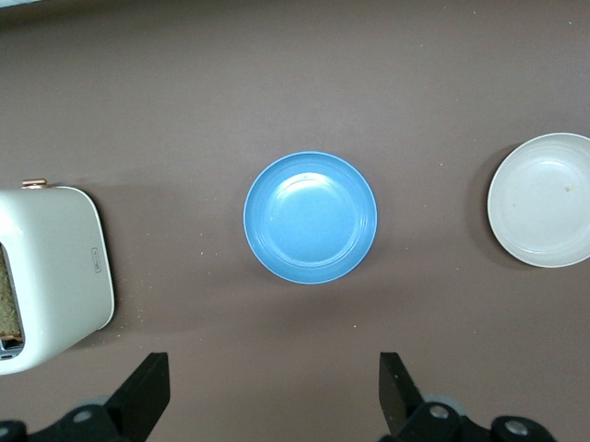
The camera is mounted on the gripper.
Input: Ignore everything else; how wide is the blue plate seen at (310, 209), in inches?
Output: Close to 7.8 in.
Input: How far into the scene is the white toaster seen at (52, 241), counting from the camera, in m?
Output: Looks like 0.445 m.
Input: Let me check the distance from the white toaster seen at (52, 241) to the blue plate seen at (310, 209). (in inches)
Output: ~13.6 in
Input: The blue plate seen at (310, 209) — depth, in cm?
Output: It's about 54.7 cm away.
